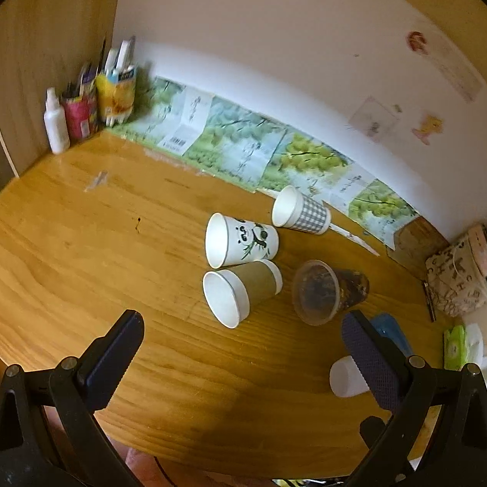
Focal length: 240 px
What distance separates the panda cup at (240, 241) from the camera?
The camera sees the panda cup at (240, 241) at a depth of 29 centimetres.
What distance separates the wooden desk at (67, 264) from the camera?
The camera sees the wooden desk at (67, 264) at a depth of 26 centimetres.
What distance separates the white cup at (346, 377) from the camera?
The camera sees the white cup at (346, 377) at a depth of 26 centimetres.
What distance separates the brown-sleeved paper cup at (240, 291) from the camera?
The camera sees the brown-sleeved paper cup at (240, 291) at a depth of 26 centimetres.
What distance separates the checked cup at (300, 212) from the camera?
The camera sees the checked cup at (300, 212) at a depth of 36 centimetres.
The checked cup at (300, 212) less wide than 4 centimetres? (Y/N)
N
